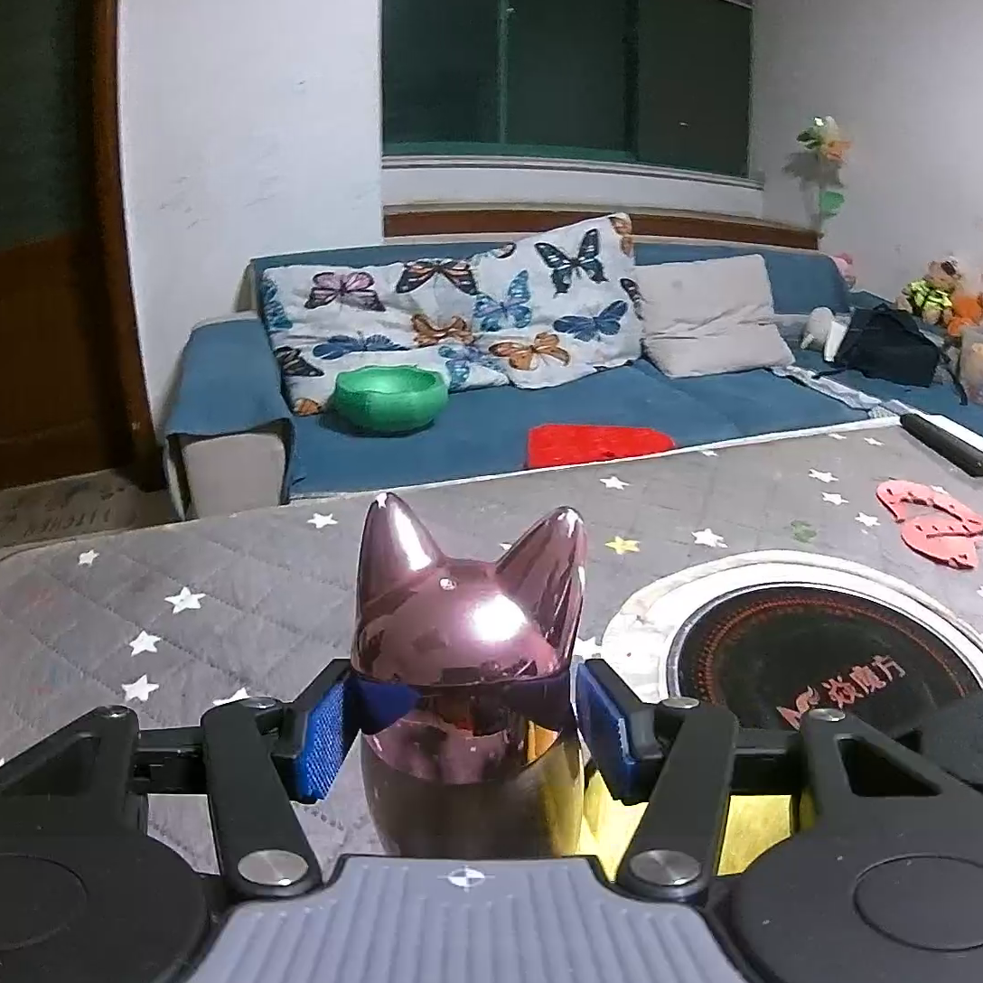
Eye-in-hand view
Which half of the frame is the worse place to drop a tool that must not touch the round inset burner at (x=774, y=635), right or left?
right

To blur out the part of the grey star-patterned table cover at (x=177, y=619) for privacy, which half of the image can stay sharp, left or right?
right

